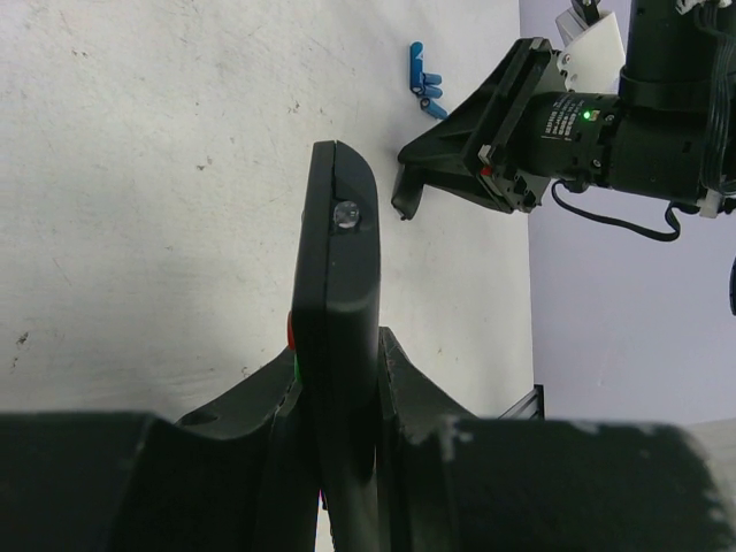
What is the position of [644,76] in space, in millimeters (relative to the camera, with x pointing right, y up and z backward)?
(147, 108, -236)

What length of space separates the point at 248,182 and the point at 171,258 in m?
0.060

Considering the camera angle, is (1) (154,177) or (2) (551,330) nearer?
(1) (154,177)

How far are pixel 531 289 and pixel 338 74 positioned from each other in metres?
0.625

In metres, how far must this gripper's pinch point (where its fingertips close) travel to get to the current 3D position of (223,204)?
0.102

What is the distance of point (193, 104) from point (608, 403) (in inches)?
30.84

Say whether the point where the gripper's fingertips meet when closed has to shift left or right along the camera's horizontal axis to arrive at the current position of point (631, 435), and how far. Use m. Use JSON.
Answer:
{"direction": "right", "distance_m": 0.026}

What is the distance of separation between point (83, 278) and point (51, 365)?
0.030 metres

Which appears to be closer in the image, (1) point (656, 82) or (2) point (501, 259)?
(1) point (656, 82)

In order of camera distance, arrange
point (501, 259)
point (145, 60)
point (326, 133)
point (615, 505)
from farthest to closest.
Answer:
point (501, 259)
point (326, 133)
point (145, 60)
point (615, 505)

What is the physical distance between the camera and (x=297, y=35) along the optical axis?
0.263 m

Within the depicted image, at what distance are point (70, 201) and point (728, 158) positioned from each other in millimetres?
309

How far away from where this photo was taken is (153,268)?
17.9 centimetres

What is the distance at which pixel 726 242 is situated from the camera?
2.212 ft

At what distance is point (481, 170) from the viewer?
0.314 metres

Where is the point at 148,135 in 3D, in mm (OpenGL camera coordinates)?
(-87, 58, -180)

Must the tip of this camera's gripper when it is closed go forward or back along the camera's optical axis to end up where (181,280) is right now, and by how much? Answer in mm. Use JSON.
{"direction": "forward", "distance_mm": 41}

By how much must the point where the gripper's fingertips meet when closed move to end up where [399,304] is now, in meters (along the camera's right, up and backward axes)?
(0.032, -0.001, -0.213)

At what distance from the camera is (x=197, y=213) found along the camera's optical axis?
0.198 meters

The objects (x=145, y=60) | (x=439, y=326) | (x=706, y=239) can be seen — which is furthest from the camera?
(x=706, y=239)

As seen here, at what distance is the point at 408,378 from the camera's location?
9.6 centimetres

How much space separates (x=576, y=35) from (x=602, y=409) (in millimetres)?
636

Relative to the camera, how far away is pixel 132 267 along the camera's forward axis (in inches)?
6.76

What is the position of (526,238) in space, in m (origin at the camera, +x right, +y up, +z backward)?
(0.277, 0.073, -0.780)

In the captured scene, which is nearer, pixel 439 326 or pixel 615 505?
pixel 615 505

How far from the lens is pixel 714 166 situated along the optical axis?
9.23 inches

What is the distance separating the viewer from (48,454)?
0.033 metres
